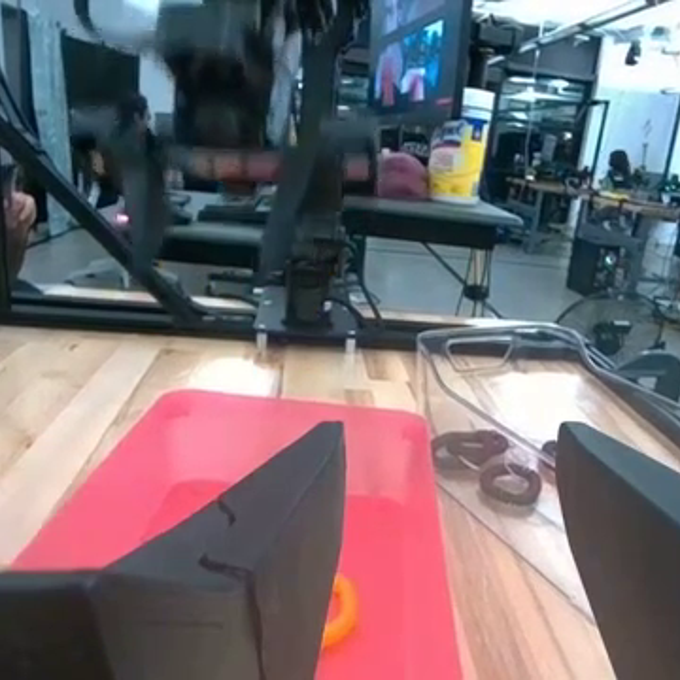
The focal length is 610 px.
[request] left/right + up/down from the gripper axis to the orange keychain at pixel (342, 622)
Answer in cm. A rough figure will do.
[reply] Shift 4 centimeters left and 20 centimeters down.
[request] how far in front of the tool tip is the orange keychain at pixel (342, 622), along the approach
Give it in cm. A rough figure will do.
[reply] Roughly 16 centimeters.
